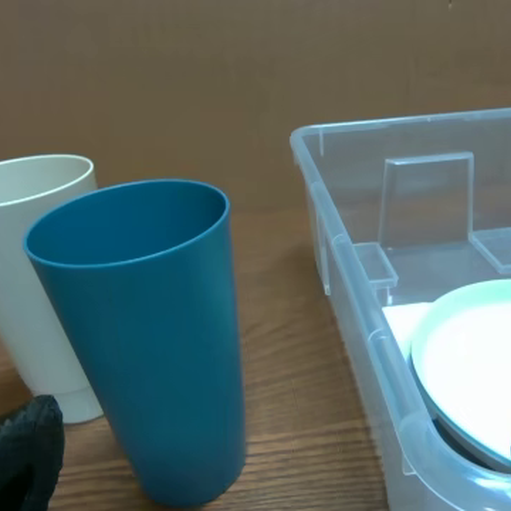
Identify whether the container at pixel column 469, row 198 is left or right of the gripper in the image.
right
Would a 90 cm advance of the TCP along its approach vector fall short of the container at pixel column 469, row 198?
No
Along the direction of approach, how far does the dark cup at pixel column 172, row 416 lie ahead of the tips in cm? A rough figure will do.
9
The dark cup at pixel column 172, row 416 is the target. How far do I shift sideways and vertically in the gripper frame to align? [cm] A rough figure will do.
6 left, 9 down
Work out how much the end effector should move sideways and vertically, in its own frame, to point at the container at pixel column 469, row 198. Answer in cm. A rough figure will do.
18 right, 8 down
